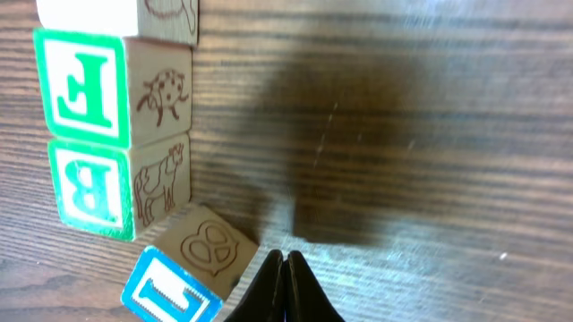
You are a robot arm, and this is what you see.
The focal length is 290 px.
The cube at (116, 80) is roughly 2.9 cm across.
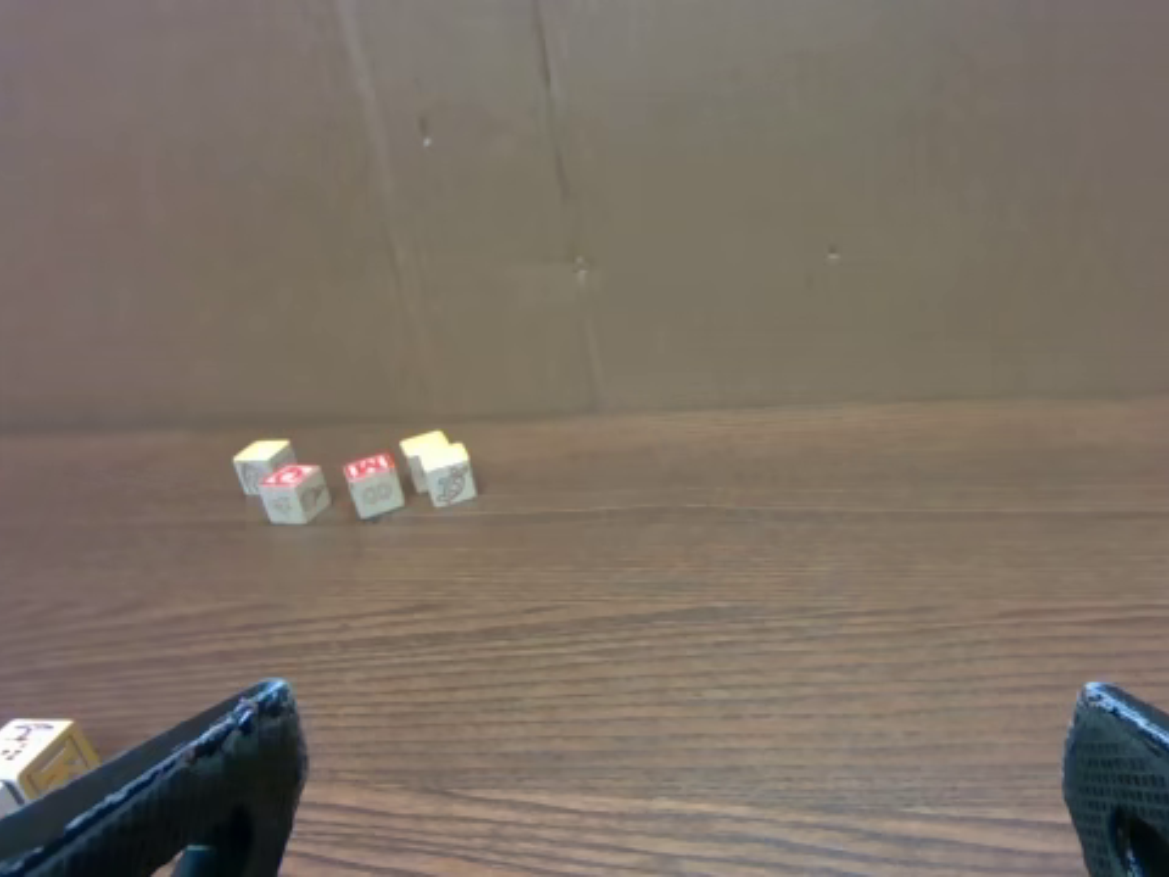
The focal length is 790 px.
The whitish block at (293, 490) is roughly 4.2 cm across.
